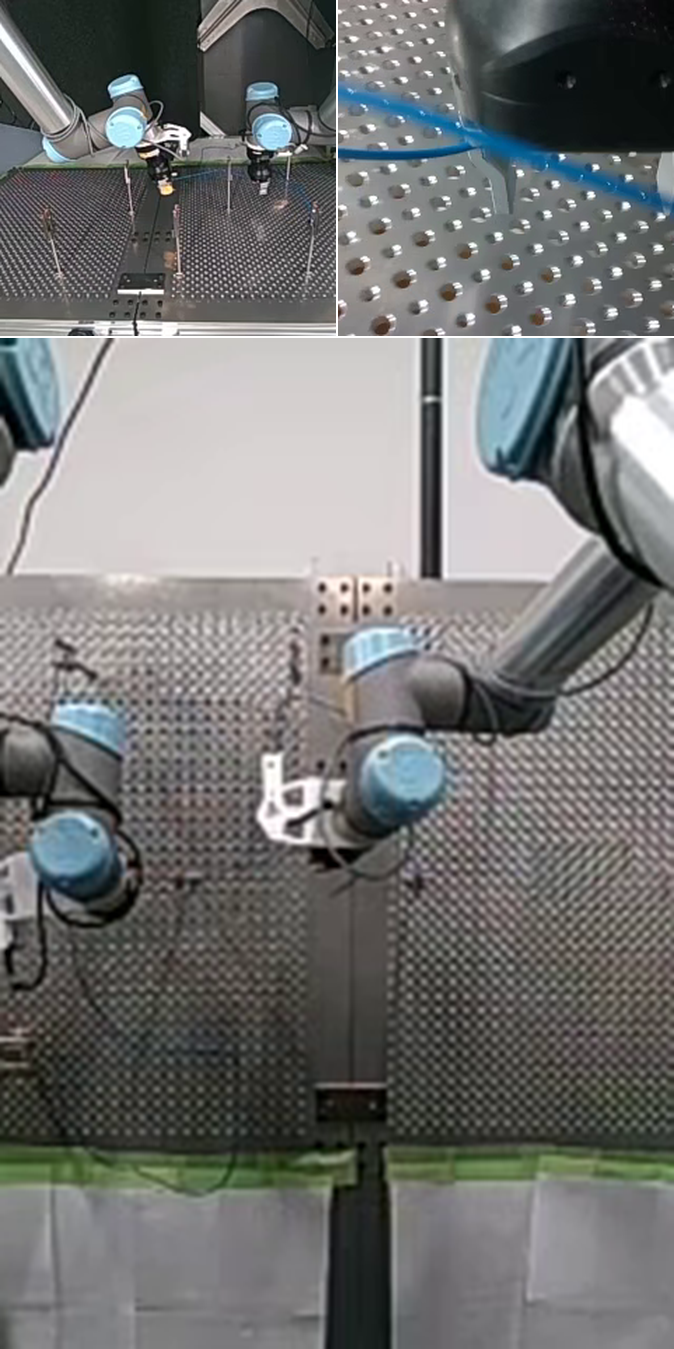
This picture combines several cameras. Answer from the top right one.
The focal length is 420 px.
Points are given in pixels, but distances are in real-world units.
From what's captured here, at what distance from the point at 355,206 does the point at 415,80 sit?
8.8cm

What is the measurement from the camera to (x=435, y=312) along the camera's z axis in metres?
0.178

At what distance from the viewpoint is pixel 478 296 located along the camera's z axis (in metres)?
0.184

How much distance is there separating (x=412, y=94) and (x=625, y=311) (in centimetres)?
16.3

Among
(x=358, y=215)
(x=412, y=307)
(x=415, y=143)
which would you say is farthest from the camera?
(x=415, y=143)

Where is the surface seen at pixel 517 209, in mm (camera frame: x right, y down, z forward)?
(6, 21, 212)

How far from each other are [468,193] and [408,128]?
0.166 feet

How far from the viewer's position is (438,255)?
0.193 meters

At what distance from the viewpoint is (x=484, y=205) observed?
8.31 inches

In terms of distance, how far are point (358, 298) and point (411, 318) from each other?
23 millimetres

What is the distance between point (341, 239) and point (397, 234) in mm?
23

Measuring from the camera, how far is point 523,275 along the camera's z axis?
0.630 ft

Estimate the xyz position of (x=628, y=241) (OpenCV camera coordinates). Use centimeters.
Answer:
(6.2, 3.7, 20.9)

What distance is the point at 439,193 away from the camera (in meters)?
0.212

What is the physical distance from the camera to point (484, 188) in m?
0.217

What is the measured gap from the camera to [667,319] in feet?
0.614

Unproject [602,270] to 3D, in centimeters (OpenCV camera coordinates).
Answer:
(4.5, 4.9, 19.8)

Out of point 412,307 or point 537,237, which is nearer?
point 412,307

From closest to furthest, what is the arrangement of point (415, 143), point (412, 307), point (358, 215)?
point (412, 307), point (358, 215), point (415, 143)

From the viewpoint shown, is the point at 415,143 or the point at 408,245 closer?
the point at 408,245

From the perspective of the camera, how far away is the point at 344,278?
184 mm

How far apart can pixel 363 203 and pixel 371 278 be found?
1.45 inches

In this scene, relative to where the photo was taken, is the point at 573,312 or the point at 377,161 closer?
the point at 573,312
